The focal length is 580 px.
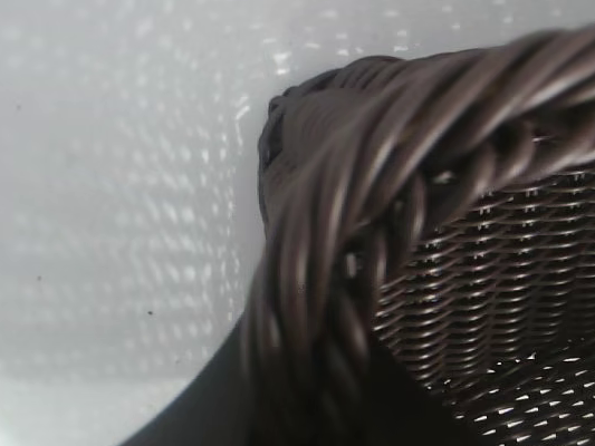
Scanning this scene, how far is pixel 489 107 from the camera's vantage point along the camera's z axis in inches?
2.77

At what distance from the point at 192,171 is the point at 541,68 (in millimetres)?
120

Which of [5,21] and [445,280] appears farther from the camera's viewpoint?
[445,280]

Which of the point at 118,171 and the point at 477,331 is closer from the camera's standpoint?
the point at 118,171

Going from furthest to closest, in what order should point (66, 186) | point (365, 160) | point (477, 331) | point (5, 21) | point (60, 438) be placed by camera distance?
1. point (477, 331)
2. point (60, 438)
3. point (66, 186)
4. point (5, 21)
5. point (365, 160)

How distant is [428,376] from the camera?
9.24 inches

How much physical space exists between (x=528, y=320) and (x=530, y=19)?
123 millimetres

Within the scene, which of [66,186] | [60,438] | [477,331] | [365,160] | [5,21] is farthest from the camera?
[477,331]

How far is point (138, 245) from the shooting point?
18.0cm

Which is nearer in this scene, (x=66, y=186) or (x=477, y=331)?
(x=66, y=186)

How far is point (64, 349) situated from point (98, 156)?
6.7cm

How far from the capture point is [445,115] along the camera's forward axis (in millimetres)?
70

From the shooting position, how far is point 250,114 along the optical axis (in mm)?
172

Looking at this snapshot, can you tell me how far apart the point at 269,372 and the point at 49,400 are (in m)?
0.147

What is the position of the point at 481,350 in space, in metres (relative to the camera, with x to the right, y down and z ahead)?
(0.076, 0.053, 0.239)

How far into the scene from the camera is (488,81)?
0.070m

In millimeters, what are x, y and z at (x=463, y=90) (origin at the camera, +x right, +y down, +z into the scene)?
(20, -16, 70)

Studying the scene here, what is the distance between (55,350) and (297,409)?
0.134m

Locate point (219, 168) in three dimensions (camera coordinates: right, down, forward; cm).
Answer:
(-2.4, -1.7, 17.6)

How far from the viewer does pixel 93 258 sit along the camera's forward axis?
17.7cm

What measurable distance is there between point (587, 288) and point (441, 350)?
7.2 centimetres

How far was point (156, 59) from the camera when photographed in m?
0.157

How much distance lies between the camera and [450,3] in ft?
0.582
